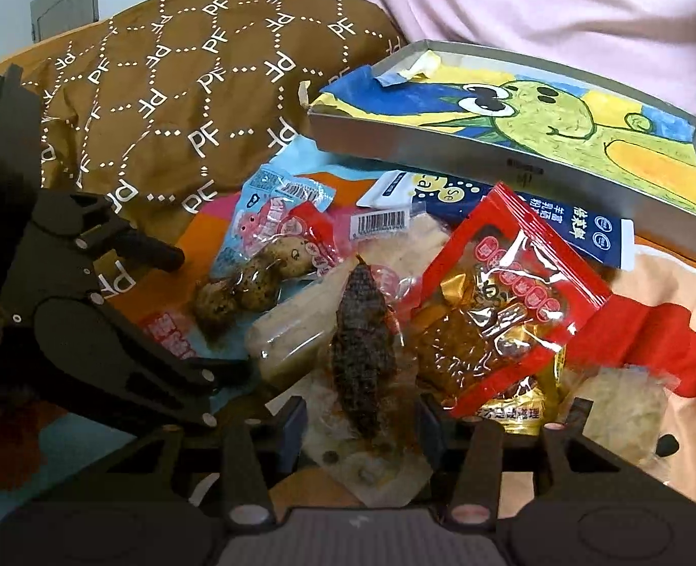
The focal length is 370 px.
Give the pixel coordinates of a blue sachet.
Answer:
[551,214]

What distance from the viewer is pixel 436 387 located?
0.167 m

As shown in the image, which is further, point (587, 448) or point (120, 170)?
point (120, 170)

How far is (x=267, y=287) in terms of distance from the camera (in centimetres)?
21.5

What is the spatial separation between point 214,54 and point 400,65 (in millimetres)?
204

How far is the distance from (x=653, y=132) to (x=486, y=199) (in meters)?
0.298

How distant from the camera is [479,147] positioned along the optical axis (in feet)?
0.710

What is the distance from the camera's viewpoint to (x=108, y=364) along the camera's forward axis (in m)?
0.117

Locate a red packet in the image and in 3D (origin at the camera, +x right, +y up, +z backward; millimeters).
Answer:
(504,311), at (72, -12, -163)

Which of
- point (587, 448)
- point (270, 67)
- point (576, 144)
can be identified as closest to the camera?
point (587, 448)

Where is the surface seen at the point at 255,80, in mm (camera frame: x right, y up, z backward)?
(-89, 194, -316)

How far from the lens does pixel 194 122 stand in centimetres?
30.3

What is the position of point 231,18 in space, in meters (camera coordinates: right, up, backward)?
(-0.135, 0.307, -0.343)

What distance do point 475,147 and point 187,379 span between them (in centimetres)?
20.7

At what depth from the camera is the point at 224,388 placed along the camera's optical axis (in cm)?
18.8

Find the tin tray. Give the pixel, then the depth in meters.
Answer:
[535, 163], 0.201 meters

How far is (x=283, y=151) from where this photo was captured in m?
0.329

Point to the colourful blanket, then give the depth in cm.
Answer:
(663, 286), 16.8 cm

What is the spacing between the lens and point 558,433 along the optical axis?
3.02 inches

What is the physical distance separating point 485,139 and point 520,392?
0.208 metres

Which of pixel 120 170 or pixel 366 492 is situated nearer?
pixel 366 492
